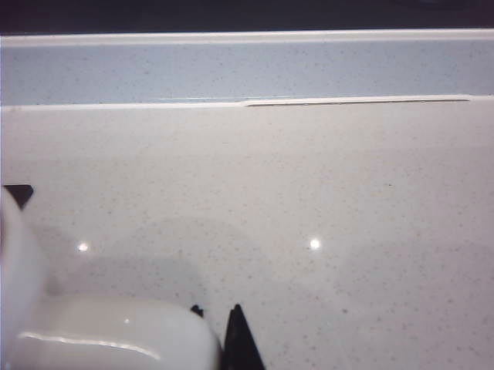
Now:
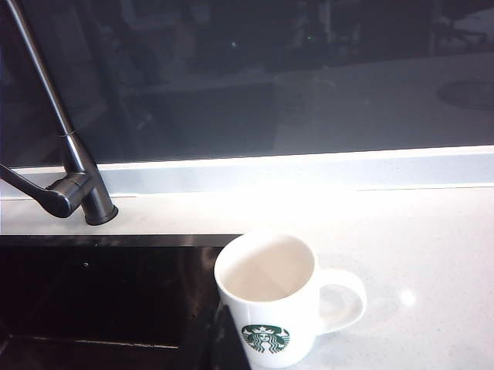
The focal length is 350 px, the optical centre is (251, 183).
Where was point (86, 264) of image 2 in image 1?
out of view
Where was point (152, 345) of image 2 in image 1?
out of view
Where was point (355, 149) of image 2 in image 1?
[246, 26]
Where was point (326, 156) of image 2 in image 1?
[195, 37]
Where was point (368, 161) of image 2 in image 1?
[268, 49]
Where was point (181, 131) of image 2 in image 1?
out of view
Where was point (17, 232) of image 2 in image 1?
out of view
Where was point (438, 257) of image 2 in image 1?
[388, 220]
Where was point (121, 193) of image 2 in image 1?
out of view
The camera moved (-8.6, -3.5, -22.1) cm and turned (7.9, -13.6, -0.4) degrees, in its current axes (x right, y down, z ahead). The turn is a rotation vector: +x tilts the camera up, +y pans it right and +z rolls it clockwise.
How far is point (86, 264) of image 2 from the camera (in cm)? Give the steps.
Same point in image 1: out of view, so can't triangulate
Depth by eye: about 46.6 cm
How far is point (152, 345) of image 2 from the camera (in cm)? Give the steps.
Same point in image 1: out of view, so can't triangulate
Depth by eye: about 34.3 cm
